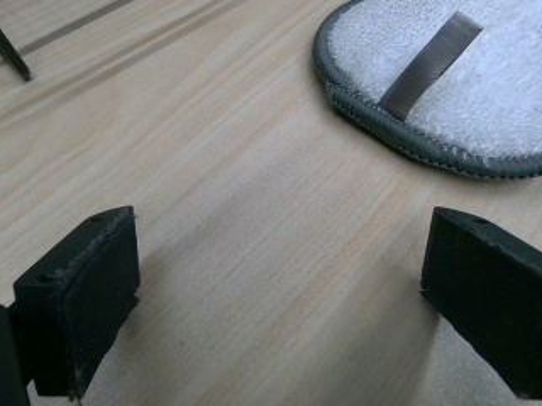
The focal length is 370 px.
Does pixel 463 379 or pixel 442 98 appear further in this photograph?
pixel 442 98

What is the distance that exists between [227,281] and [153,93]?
0.078 metres

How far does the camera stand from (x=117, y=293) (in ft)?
0.245

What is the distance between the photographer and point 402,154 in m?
0.128

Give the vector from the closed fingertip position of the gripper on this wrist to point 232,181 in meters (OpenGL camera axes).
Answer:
(-0.016, 0.013, -0.006)

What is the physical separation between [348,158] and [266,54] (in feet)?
0.186

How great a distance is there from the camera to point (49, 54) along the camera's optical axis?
0.464 feet

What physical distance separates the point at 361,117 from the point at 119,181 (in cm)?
8.5

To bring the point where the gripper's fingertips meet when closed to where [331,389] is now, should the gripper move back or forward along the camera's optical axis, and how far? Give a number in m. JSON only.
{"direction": "back", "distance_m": 0.021}

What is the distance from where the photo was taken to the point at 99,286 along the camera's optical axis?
6.7 centimetres

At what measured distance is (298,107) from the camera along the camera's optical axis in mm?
135

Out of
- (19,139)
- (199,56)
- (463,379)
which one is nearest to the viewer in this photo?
(463,379)

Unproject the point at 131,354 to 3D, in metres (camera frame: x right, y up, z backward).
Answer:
(-0.036, -0.039, -0.093)

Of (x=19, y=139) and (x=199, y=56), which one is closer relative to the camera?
(x=19, y=139)

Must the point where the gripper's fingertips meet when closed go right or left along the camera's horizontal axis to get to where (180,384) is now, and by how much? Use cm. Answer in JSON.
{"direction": "left", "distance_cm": 2.6}

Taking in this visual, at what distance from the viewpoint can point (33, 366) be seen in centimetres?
5.8

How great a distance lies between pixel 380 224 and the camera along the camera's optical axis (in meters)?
0.115

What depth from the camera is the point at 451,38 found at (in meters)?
0.121

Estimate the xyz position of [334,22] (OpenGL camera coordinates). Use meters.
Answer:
(0.025, 0.073, -0.149)

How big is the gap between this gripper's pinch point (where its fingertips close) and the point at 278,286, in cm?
2.0

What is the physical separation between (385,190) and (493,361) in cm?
5.9

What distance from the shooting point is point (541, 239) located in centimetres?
11.6

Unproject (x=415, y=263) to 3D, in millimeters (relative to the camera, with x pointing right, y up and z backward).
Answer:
(42, -18, -110)

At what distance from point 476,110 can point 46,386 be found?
5.61 inches

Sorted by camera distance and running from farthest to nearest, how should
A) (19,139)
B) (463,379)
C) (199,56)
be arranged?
(199,56)
(19,139)
(463,379)

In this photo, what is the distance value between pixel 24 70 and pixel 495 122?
169 mm
